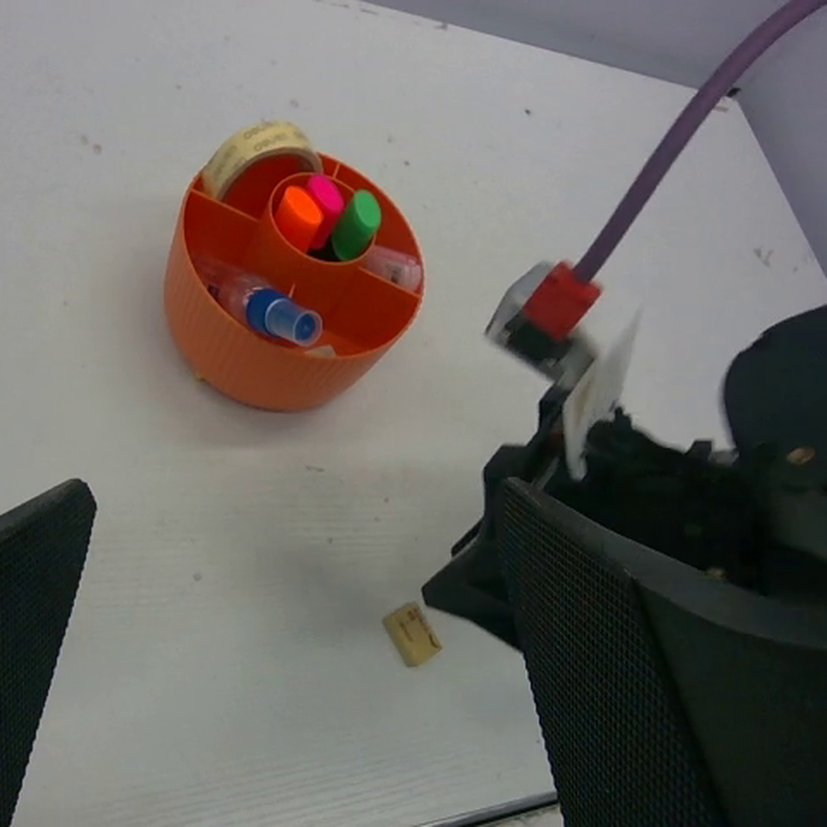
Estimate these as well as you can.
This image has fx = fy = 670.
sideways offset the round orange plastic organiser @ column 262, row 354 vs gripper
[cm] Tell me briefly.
Close to 2.2 cm to the left.
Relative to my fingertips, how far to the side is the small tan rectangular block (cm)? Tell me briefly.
About 6.2 cm to the right, I think.
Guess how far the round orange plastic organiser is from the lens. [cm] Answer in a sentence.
I'd say 35.6 cm.
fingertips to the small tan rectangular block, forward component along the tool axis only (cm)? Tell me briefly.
9.1 cm more.
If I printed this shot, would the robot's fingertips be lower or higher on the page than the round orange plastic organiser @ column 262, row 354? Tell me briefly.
In the shot, the robot's fingertips appear lower than the round orange plastic organiser @ column 262, row 354.
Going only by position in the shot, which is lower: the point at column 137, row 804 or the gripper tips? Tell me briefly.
The point at column 137, row 804 is lower in the shot.
